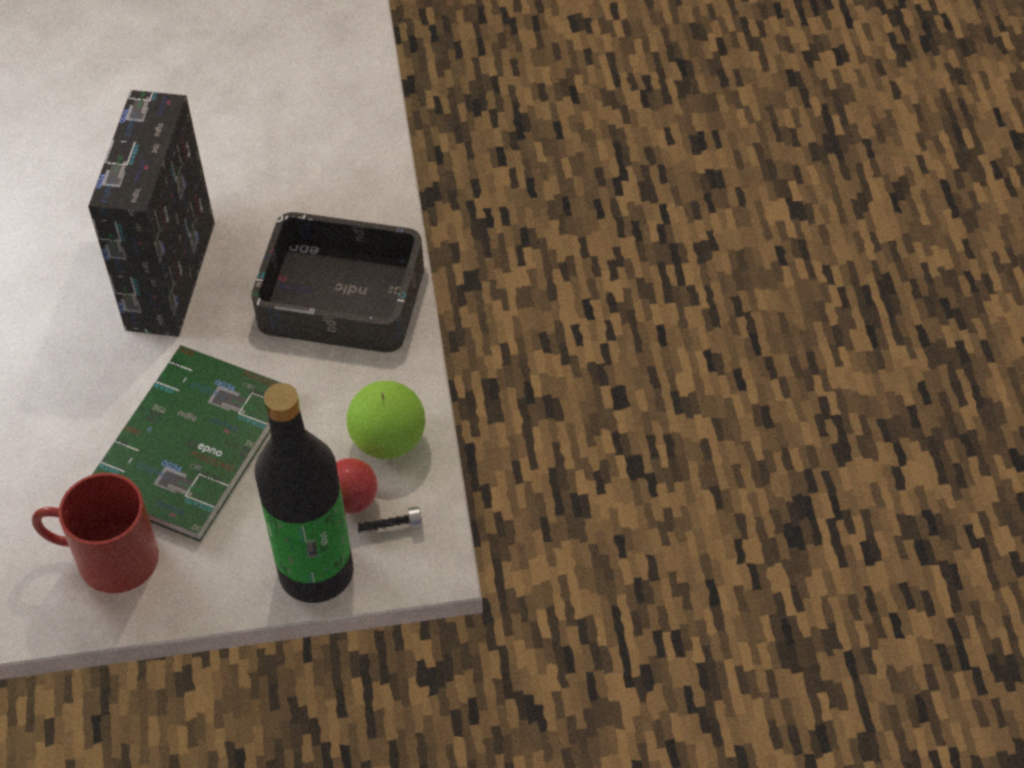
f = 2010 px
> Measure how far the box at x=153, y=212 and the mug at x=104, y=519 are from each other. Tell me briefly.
Close to 1.0 ft.
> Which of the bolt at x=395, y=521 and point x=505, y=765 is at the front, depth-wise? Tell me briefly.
The bolt at x=395, y=521, I think.
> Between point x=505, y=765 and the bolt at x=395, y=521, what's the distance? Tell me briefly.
Around 3.2 ft, point to point.
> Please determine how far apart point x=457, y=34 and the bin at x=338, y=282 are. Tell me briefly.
Straight line: 5.4 ft.
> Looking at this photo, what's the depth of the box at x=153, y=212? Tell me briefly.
Close to 6.7 ft.
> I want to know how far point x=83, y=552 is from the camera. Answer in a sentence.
It's roughly 6.4 ft from the lens.
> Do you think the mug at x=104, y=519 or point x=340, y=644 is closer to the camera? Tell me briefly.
Closer: the mug at x=104, y=519
